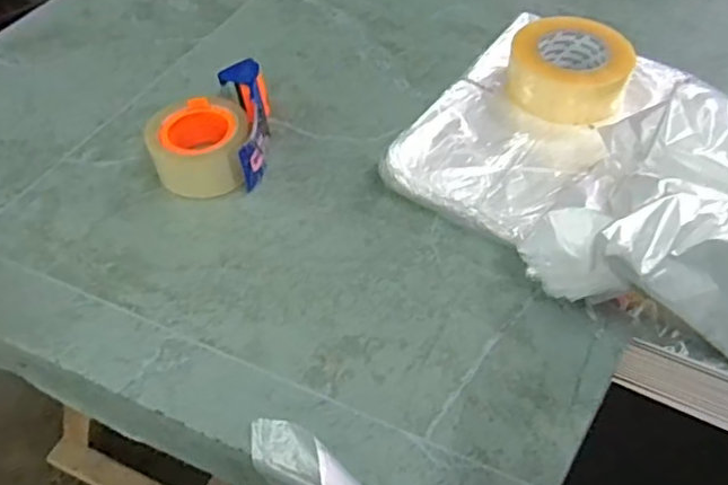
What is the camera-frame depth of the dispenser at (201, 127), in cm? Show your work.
Opposite edges: (223, 68), (223, 197)
True size across the view ≈ 13.2 cm
Apparent size = 197 − 68 = 129 px
Focal length ≈ 650 px
Distance = focal length × true size ÷ apparent size = 650 × 13.2 ÷ 129 = 66.5 cm
